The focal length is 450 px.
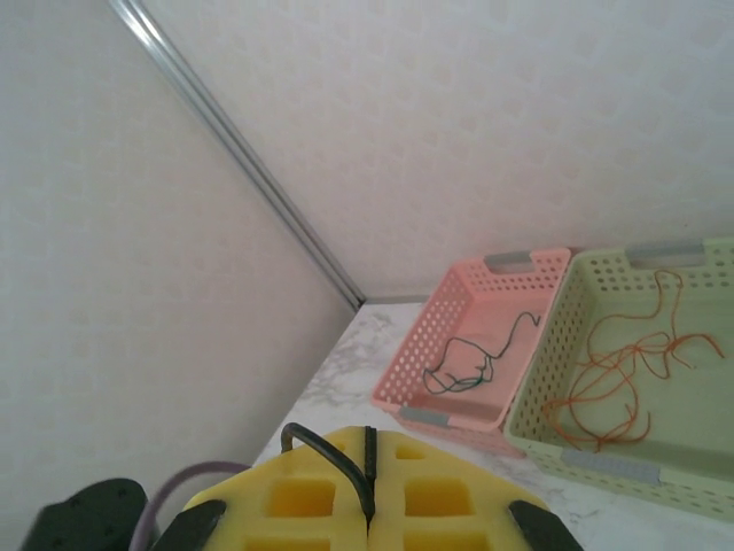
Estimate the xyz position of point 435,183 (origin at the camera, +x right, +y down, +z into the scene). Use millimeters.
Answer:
(104, -147, 695)

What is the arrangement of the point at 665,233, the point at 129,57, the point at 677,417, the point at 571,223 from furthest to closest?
1. the point at 129,57
2. the point at 571,223
3. the point at 665,233
4. the point at 677,417

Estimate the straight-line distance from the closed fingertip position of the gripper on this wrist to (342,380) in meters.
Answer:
0.766

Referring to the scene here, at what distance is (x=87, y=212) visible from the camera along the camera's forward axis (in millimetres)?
704

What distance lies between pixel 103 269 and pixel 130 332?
0.109m

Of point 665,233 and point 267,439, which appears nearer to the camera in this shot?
point 665,233

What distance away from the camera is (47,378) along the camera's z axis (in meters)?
0.652

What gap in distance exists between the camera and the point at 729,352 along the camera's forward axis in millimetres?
477

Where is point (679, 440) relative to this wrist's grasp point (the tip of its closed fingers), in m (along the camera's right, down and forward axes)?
(0.308, 0.124, 0.349)

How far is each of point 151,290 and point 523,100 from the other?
25.20 inches

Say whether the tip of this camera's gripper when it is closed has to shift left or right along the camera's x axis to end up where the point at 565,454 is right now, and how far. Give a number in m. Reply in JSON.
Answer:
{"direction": "right", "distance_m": 0.183}

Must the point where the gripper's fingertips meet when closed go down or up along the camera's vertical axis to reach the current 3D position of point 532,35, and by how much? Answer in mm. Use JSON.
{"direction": "up", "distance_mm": 293}

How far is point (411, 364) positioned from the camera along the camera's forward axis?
683 mm

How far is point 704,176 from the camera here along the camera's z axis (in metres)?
0.494

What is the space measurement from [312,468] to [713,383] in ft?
1.773

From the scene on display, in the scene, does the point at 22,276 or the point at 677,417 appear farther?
the point at 22,276

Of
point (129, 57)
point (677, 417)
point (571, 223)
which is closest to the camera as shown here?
point (677, 417)

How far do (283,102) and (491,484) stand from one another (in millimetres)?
760

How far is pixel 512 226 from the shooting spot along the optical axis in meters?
0.681

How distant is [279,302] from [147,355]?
275 mm

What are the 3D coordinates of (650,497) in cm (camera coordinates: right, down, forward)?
(26.0, 20.0, 41.1)

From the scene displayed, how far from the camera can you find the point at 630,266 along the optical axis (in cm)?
57.2

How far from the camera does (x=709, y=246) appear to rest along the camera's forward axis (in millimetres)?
500

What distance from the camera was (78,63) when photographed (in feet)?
2.331

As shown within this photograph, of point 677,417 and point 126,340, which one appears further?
point 126,340

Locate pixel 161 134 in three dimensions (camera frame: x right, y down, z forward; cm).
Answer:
(-36.4, -25.5, 79.5)

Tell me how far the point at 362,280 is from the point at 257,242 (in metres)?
0.249
